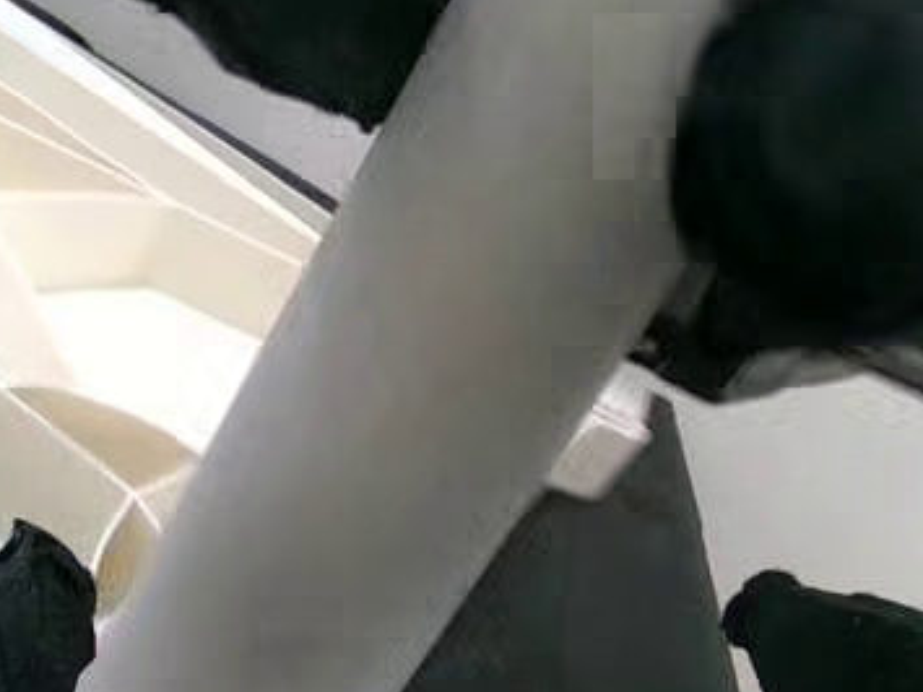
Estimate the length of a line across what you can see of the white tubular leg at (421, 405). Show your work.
True size ≈ 4.1 cm
Endpoints: (282, 324), (542, 477)
Size in the image = sqrt((542 - 282)^2 + (477 - 324)^2) = 302 px
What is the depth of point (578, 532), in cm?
47.3
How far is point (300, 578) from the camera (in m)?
0.144
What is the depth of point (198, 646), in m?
0.150
